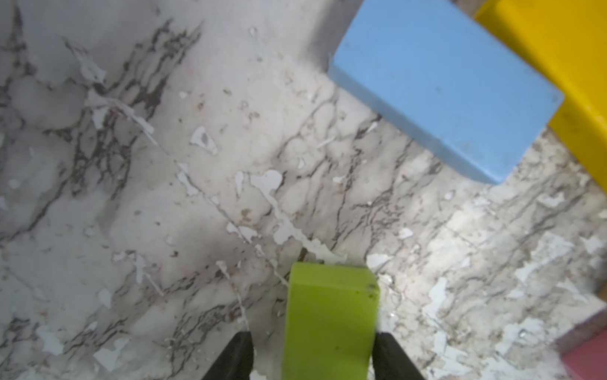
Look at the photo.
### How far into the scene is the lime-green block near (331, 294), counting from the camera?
0.077 meters

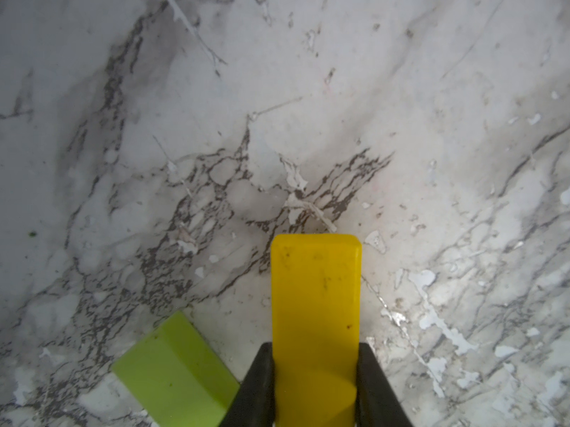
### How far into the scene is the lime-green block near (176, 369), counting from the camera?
0.103 meters

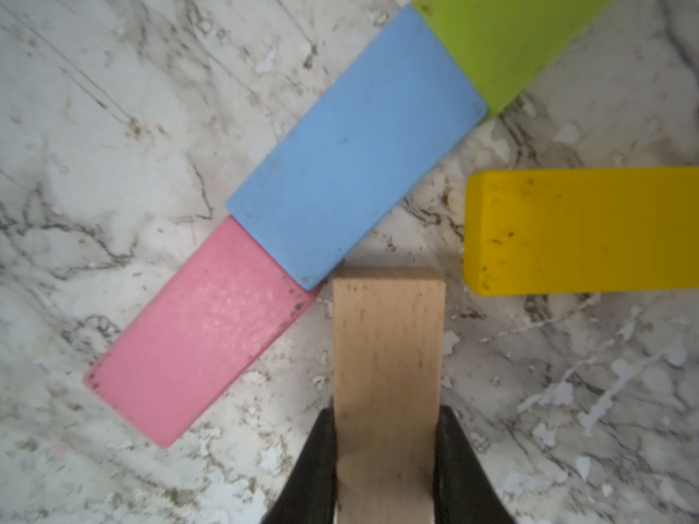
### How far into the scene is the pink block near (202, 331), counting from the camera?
0.080 meters

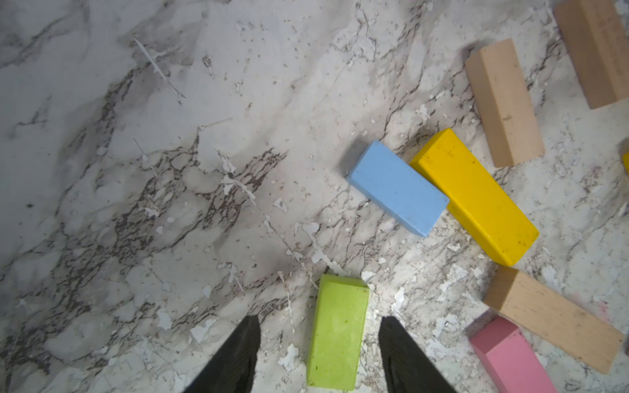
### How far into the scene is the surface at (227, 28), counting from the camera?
0.145 meters

